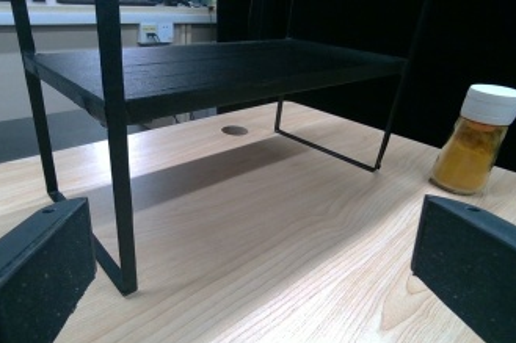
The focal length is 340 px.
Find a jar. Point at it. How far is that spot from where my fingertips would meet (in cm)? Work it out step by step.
Where the fingertips would meet: at (247, 208), depth ~ 11.2 cm
Jar: at (477, 140), depth ~ 50.3 cm
Ahead = object depth - fingertip depth = 50.3 - 11.2 = 39.1 cm
Right of the fingertips ~ 38.1 cm
Down from the fingertips ~ -7.8 cm
Distance = sqrt(ahead**2 + right**2 + down**2) = sqrt(39.1**2 + 38.1**2 + (-7.8)**2) = 55.1 cm
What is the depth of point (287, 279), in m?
0.342
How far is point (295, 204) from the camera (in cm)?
47.8
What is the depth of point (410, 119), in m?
1.150
